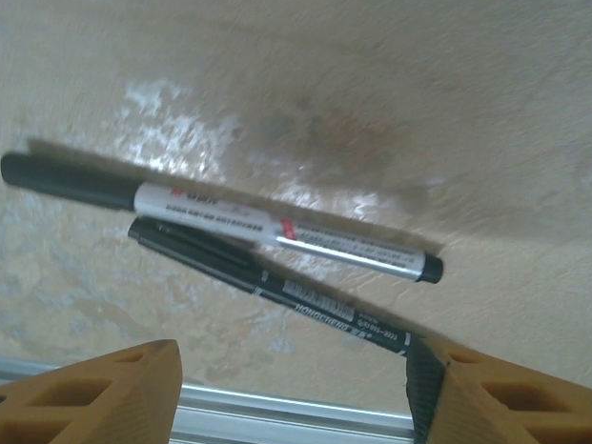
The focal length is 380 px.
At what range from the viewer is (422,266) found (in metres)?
0.119

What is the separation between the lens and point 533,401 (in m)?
0.069

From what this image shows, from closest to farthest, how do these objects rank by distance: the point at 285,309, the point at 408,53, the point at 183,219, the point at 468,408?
the point at 468,408
the point at 408,53
the point at 183,219
the point at 285,309

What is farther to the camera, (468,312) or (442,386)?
(468,312)

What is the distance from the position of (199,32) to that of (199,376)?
141 mm

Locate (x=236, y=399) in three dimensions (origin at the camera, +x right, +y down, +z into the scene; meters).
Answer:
(-0.028, 0.083, 0.174)

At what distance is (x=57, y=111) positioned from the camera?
4.50 inches

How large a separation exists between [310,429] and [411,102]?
0.154m

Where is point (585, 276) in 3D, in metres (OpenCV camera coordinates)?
(0.097, 0.018, 0.125)

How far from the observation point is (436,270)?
11.9 centimetres

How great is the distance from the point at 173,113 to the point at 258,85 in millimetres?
27

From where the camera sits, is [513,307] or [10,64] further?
[513,307]

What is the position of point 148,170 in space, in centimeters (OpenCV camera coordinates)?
(-4.8, -1.7, 12.1)

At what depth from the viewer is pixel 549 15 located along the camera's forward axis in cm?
9.1

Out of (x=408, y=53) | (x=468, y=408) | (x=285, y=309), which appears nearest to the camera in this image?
(x=468, y=408)

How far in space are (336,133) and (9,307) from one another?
6.18 inches

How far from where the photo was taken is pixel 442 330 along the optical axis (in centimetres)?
14.2

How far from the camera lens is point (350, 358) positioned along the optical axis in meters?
0.154

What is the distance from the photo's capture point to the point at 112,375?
0.234 feet

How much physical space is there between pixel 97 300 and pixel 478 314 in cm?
14.8

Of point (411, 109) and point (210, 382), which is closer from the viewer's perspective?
point (411, 109)

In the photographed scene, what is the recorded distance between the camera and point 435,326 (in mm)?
142

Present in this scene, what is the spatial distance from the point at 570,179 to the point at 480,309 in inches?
2.08
